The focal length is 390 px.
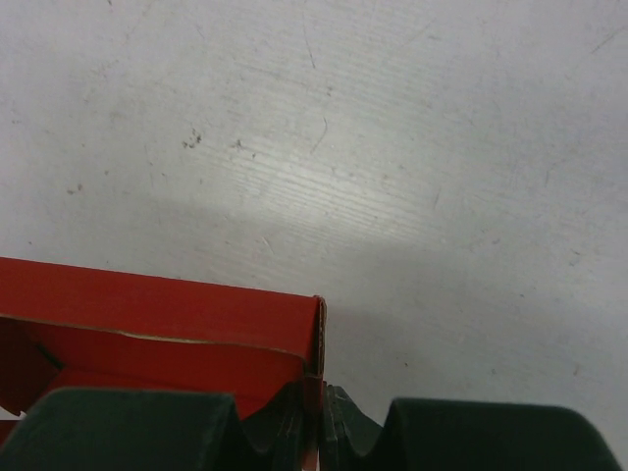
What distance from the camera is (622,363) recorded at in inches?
7.03

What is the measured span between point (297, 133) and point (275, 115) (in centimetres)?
1.6

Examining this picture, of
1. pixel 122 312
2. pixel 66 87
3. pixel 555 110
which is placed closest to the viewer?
pixel 122 312

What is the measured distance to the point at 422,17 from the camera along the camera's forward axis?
0.632ft

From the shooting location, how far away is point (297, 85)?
0.664ft

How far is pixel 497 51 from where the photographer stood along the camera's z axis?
0.187 metres

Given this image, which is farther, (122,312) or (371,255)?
(371,255)

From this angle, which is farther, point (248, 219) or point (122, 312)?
point (248, 219)

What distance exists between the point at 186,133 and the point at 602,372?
24.0 cm

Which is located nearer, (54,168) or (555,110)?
(555,110)

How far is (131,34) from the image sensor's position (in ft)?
0.712

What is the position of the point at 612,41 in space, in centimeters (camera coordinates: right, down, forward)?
(14.1, -9.0, 17.9)

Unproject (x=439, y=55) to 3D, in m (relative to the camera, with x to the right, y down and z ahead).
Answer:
(0.063, -0.089, 0.191)

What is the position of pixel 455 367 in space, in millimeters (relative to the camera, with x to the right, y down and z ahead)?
(71, 66, 190)

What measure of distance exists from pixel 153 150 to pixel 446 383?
0.198 m

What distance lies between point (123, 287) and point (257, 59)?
0.148 m

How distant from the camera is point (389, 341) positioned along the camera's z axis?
195 mm

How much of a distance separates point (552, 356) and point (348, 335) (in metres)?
0.098

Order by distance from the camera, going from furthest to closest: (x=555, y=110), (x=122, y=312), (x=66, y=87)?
(x=66, y=87) > (x=555, y=110) > (x=122, y=312)

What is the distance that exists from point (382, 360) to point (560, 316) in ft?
0.288

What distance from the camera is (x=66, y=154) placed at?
0.223 meters

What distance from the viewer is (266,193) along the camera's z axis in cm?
20.5

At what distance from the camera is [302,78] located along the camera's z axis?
20.2 centimetres
